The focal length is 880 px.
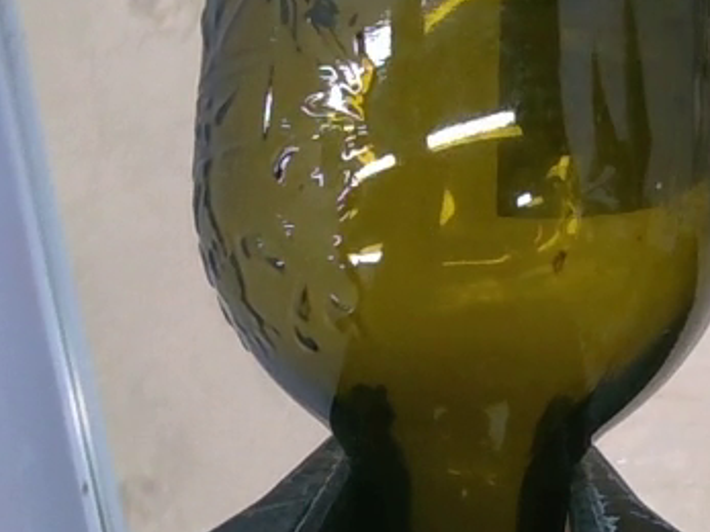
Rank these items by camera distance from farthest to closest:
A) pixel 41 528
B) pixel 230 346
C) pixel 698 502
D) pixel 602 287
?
pixel 41 528 → pixel 230 346 → pixel 698 502 → pixel 602 287

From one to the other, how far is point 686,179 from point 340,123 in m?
0.045

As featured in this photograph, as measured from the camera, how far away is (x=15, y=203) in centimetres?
62.9

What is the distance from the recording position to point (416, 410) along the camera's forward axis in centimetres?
11.2

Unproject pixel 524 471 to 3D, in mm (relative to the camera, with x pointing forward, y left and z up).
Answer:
(112, -22, -27)

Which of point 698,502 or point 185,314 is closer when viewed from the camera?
point 698,502

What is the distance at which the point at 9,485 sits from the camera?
0.560m

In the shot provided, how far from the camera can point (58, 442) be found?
23.53 inches

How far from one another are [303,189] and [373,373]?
0.080 ft

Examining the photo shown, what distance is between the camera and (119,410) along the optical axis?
553 mm

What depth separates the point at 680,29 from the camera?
109 millimetres

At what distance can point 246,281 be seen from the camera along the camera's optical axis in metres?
0.120

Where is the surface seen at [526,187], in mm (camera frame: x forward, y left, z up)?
(104, -21, 9)

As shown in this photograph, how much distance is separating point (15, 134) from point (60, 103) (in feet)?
0.157

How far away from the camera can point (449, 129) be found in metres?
0.105

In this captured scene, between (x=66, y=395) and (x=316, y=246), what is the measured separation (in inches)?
20.32

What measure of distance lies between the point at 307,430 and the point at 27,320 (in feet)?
0.731

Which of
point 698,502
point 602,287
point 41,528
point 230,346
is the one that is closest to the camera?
point 602,287

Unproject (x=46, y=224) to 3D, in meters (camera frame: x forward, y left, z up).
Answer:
(0.585, 0.187, 0.025)

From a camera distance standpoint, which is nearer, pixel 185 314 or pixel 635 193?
pixel 635 193

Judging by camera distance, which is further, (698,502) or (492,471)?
(698,502)

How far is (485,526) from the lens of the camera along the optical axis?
0.112 meters

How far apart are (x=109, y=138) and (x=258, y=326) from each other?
46.9 centimetres
